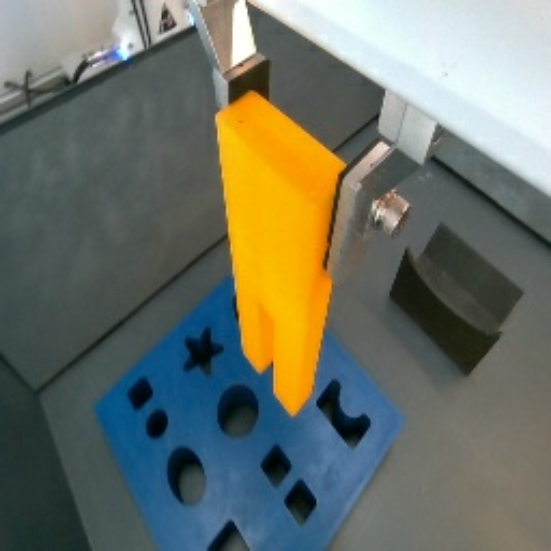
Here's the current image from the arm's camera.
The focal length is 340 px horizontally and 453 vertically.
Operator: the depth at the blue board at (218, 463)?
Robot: 32.2 cm
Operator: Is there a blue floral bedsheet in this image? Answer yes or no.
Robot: No
